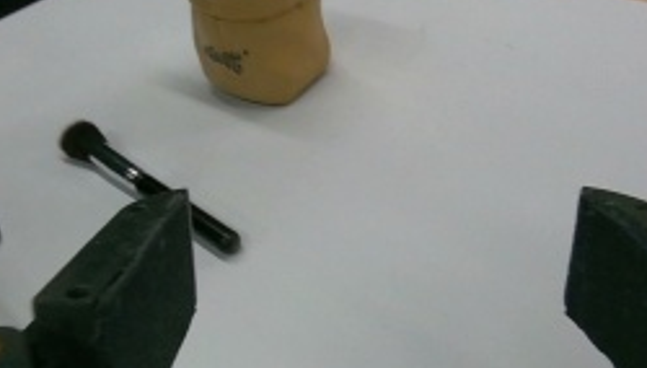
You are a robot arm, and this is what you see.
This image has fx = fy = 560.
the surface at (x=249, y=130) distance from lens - 33.2 cm.
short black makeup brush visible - Y.
